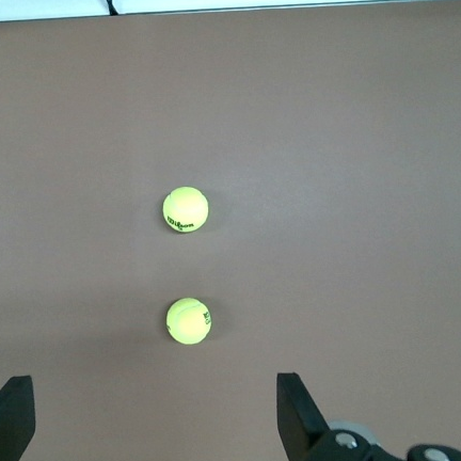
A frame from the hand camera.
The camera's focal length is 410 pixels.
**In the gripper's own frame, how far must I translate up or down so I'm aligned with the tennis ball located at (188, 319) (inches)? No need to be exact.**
down: 5

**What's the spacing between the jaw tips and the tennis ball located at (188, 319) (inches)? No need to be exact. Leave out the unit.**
17

